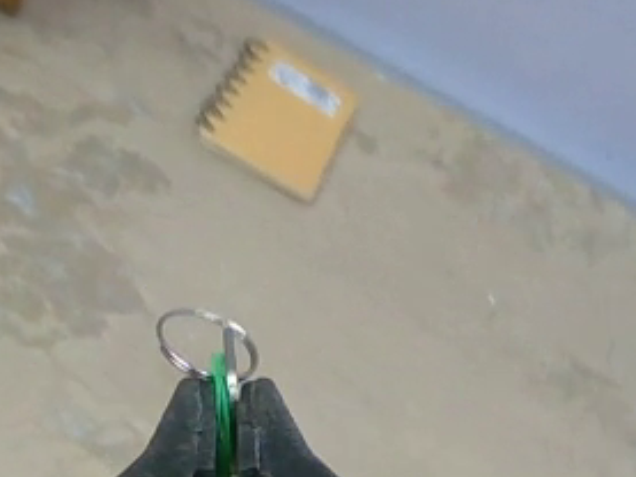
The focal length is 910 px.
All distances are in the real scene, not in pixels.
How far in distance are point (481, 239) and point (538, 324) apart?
2.66 inches

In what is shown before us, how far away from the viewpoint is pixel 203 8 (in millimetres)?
631

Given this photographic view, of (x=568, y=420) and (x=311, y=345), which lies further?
(x=568, y=420)

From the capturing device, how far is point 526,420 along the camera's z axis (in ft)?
1.798

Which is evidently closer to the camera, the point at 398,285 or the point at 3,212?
the point at 3,212

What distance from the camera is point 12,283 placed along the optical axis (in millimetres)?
461

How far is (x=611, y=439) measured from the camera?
0.567m

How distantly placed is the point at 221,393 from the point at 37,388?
0.331 meters

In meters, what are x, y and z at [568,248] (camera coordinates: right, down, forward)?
(0.173, 0.008, 0.645)

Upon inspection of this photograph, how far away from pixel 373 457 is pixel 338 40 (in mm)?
323

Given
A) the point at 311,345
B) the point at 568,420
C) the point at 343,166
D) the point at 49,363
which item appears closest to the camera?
the point at 49,363

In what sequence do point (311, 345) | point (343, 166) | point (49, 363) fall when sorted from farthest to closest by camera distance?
point (343, 166) → point (311, 345) → point (49, 363)

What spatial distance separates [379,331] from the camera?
540 millimetres

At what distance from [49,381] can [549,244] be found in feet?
1.187

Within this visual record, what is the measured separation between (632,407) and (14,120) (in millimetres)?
423

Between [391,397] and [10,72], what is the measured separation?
0.297 meters

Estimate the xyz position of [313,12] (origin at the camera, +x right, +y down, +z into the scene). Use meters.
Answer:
(-0.005, -0.166, 0.679)

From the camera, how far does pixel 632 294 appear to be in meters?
0.646

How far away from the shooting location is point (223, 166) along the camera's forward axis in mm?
561

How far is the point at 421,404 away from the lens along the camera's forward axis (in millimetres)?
524

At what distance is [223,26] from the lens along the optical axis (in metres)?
0.629

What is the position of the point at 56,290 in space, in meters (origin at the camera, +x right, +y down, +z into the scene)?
(-0.139, 0.027, 0.469)

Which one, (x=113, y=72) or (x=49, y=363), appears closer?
(x=49, y=363)
